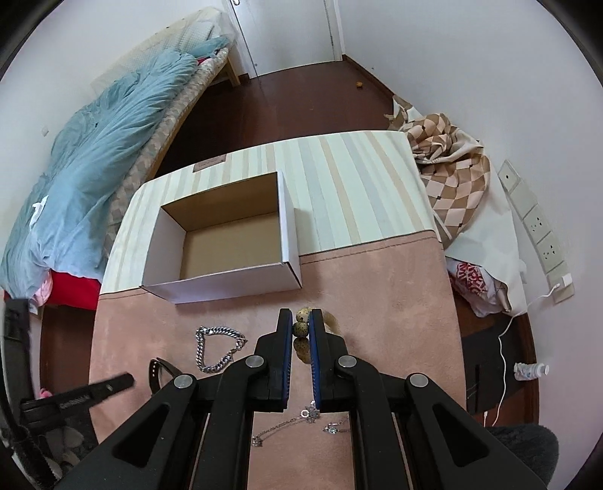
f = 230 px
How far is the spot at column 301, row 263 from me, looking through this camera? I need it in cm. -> 27.8 centimetres from the camera.
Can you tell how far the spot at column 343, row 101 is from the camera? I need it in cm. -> 124.9 centimetres or so.
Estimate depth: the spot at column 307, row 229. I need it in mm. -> Close to 298 millimetres.
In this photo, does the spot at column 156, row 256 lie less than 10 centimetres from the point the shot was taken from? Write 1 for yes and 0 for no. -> 0
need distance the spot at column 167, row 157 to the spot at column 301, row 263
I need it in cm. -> The distance is about 157.4 centimetres.
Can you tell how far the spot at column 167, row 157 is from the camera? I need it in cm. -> 133.5 centimetres.
